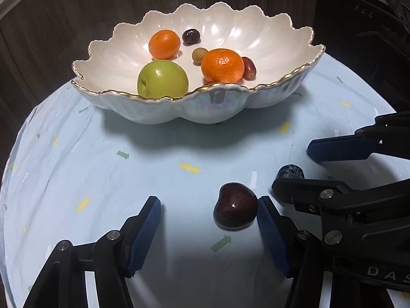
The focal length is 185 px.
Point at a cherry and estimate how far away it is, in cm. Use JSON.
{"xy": [234, 209], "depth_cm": 10.3}
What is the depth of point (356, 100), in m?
0.170
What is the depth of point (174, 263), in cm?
10.1
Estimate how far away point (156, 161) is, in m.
0.149
